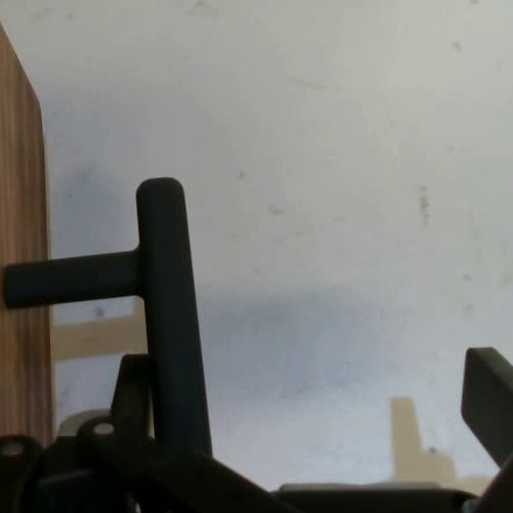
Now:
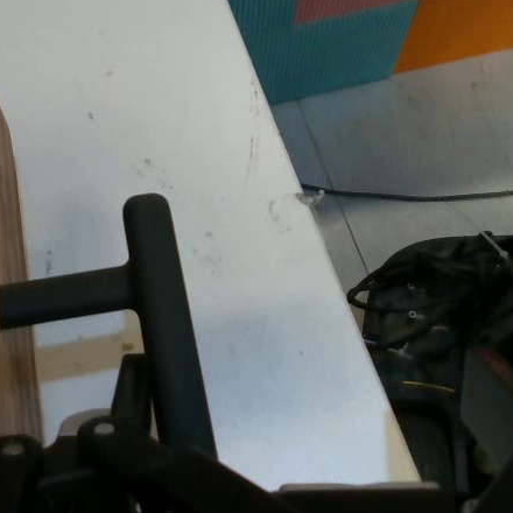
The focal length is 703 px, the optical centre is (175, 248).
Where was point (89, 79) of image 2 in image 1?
[445, 7]
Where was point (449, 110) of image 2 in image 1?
out of view
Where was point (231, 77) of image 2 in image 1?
out of view
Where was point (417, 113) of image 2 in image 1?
out of view
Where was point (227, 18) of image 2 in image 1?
out of view
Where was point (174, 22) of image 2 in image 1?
out of view
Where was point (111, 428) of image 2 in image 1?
on the gripper
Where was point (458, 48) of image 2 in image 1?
out of view
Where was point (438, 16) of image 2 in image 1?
out of view
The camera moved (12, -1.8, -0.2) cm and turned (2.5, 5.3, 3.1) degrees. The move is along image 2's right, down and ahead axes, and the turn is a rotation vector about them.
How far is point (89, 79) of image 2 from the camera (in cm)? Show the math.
In image 1: (445, 7)
Lens distortion: small
Without the rotation = (445, 7) rotated by (-2.5, -5.3, -3.1) degrees = (358, 35)
Shift in x = 358 - 89 = 269 px
Pixels from centre = 358 - 175 = 183 px
Depth = (focal length × move right - pixels from centre × move ahead) / shift = (703 × 12 - 183 × (-0.2)) / 269 = (8436 - (-36.6)) / 269 = 8472.6 / 269 = 31.5 cm
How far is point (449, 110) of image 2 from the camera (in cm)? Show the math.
In image 1: out of view, so can't triangulate
Estimated depth ≈ 98.9 cm
